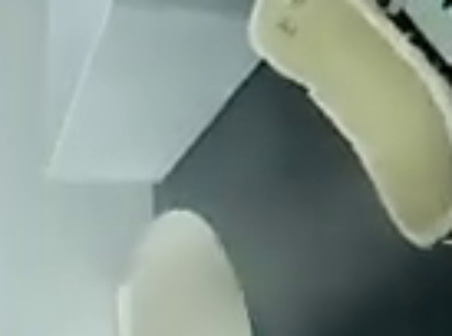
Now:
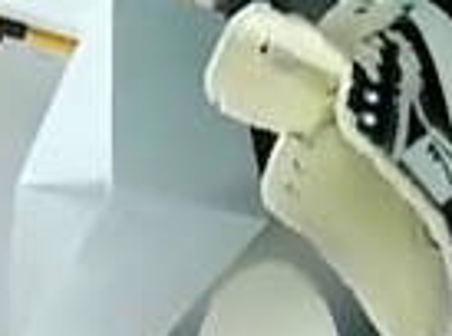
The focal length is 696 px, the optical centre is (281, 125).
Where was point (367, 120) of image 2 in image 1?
out of view
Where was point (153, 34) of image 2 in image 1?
out of view
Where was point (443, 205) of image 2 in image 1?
out of view
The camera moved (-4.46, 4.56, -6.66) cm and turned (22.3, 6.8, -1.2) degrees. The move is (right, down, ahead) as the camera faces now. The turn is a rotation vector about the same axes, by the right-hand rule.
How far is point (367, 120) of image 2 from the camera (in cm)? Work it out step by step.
Match in image 1: out of view, so can't triangulate
Depth by eye ≈ 34.7 cm
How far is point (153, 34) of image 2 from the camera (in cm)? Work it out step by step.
Match in image 1: out of view, so can't triangulate
Depth by eye ≈ 67.7 cm
